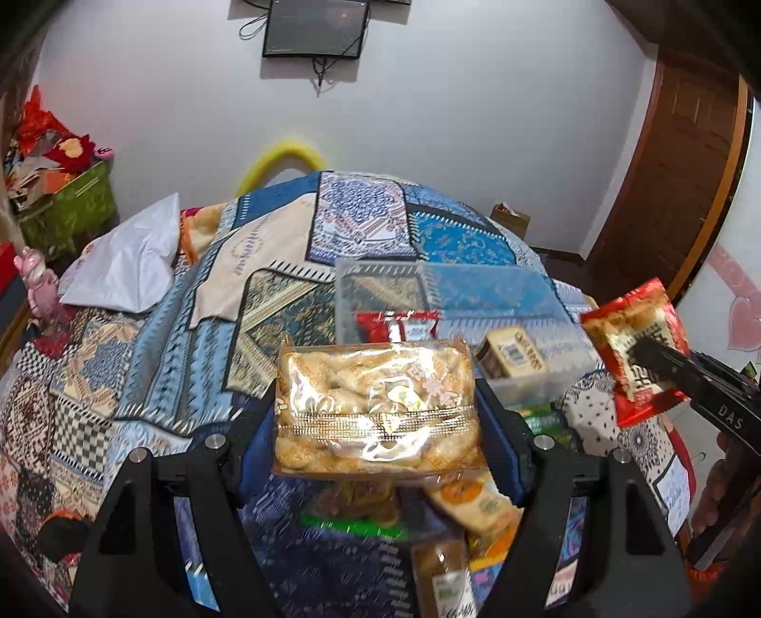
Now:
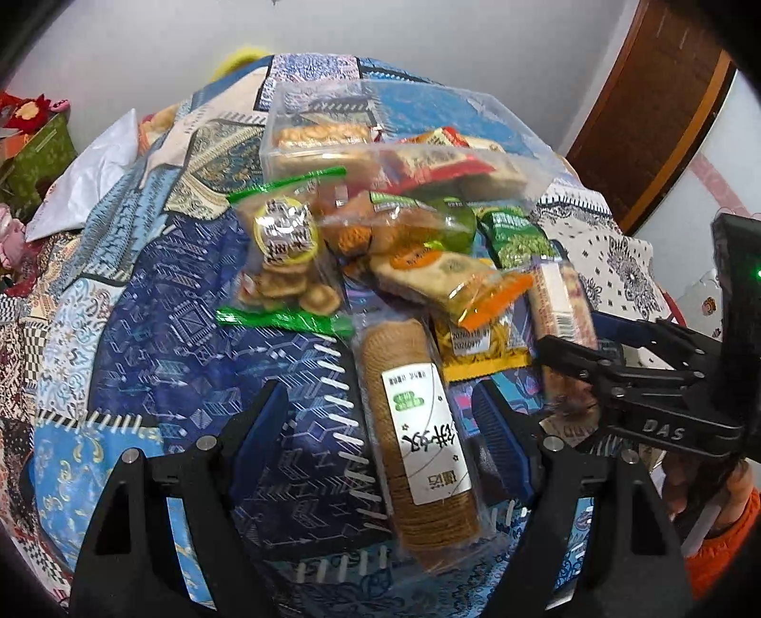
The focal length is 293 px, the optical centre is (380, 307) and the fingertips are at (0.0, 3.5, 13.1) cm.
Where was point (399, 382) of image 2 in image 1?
[442, 583]
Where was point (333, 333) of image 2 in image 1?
[393, 538]
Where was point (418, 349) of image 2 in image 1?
[457, 561]
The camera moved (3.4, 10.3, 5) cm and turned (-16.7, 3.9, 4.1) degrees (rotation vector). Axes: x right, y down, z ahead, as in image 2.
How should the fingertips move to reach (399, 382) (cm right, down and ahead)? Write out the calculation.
Same point in image 1: (442, 583)
Lens distortion: too large to triangulate
Depth by eye: about 12.2 cm
Right of the camera = (x - centre x) * depth / focal length = (399 - 380) * 12.2 / 293 = 0.8 cm
Down from the camera = (y - centre y) * depth / focal length = (382 - 307) * 12.2 / 293 = 3.1 cm
From the fingertips = (right, down, depth) - fingertips = (0.8, 3.1, 12.2) - (0.0, 3.5, 13.1) = (0.8, -0.4, -0.9) cm
Between the fingers? yes
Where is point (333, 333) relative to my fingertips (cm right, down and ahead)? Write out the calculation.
Same point in image 1: (393, 538)
Lens distortion: too large to triangulate
Depth by eye: about 16.4 cm
Right of the camera = (x - centre x) * depth / focal length = (333 - 380) * 16.4 / 293 = -2.6 cm
Down from the camera = (y - centre y) * depth / focal length = (333 - 307) * 16.4 / 293 = 1.5 cm
From the fingertips = (right, down, depth) - fingertips = (-2.6, 1.5, 16.4) - (0.0, 3.5, 13.1) = (-2.6, -2.0, 3.3) cm
Between the fingers? no
